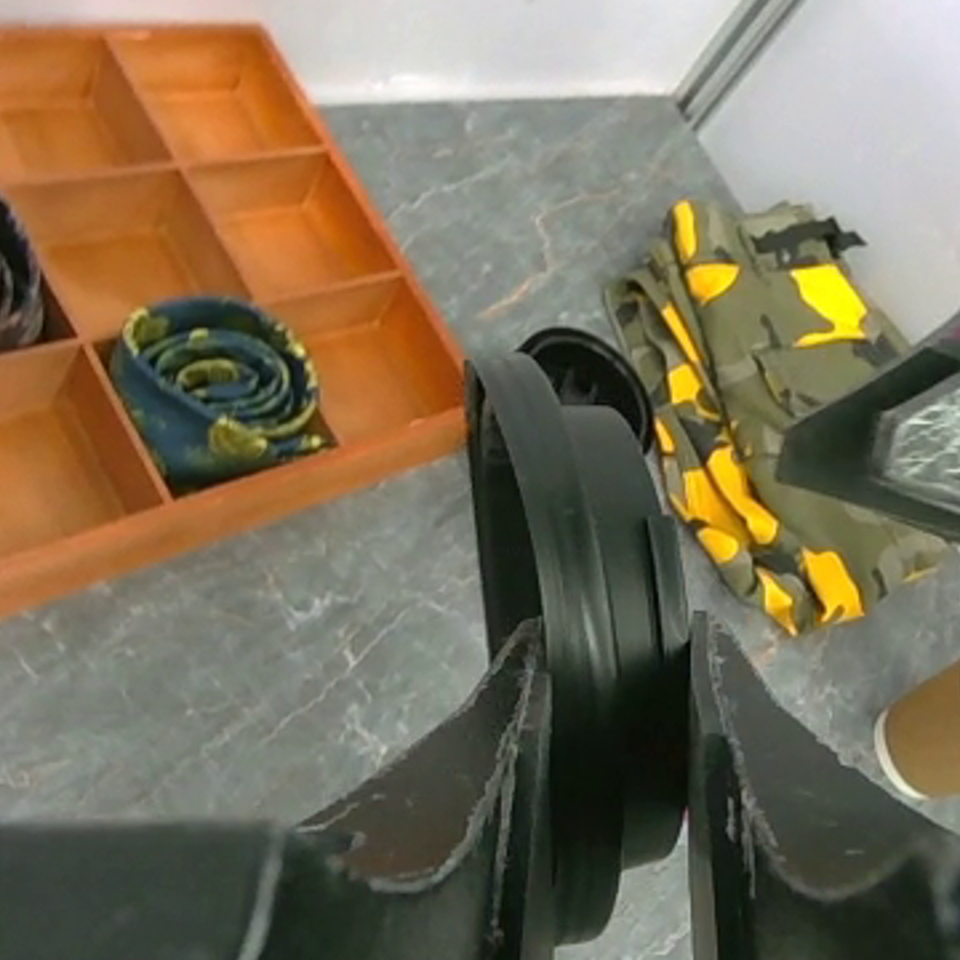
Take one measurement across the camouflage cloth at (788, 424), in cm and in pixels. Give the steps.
True size ~ 29.2 cm
Edges: (718, 207), (851, 616)
Apparent size = sqrt((851 - 718)**2 + (616 - 207)**2) = 430 px
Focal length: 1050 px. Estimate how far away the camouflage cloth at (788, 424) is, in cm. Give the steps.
Distance = focal length * true size / apparent size = 1050 * 29.2 / 430 = 71.3 cm
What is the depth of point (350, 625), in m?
0.503
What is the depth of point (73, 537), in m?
0.409
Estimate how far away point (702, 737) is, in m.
0.107
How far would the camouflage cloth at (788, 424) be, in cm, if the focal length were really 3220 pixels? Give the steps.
Distance = focal length * true size / apparent size = 3220 * 29.2 / 430 = 218.7 cm
